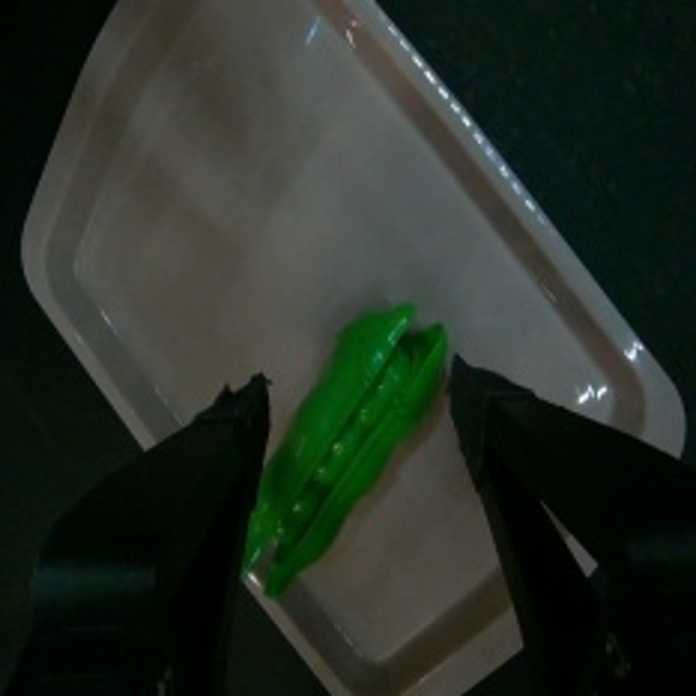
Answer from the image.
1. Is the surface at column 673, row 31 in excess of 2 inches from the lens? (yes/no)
yes
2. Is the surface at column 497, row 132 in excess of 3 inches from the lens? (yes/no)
yes
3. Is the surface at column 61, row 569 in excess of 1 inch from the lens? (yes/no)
yes
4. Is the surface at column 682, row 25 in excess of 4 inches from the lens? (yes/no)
yes
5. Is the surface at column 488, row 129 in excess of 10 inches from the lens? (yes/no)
no
